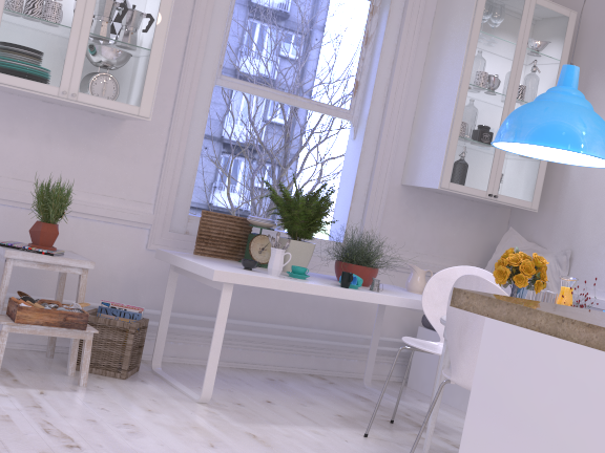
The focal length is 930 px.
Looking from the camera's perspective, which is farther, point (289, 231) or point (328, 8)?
point (328, 8)

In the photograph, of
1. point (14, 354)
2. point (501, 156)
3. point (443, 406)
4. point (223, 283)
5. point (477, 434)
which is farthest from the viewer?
point (501, 156)

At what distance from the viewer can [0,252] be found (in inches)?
166

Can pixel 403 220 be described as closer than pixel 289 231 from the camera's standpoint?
No

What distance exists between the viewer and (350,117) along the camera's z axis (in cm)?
575

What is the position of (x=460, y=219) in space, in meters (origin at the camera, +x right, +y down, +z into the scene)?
(1.04, -0.05, 6.08)

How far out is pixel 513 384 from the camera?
1943mm

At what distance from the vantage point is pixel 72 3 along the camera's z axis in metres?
4.36

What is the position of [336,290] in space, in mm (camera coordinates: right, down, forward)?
(166, 311, 4478)

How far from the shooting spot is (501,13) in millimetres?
5559

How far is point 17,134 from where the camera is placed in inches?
185

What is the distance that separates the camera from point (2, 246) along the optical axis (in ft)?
13.9

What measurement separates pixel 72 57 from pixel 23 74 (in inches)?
9.4

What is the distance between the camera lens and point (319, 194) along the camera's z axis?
15.9ft

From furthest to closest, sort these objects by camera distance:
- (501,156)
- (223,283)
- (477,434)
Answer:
(501,156) > (223,283) > (477,434)

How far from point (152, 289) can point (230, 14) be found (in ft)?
5.27

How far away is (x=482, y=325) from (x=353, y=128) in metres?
2.69

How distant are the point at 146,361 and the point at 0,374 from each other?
3.37ft

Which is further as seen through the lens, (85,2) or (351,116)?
(351,116)

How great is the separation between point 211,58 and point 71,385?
1971 millimetres

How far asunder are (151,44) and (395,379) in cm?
263

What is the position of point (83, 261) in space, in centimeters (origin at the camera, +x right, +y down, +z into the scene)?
(-99, 16, 432)

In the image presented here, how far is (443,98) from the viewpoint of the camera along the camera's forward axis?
18.3 feet
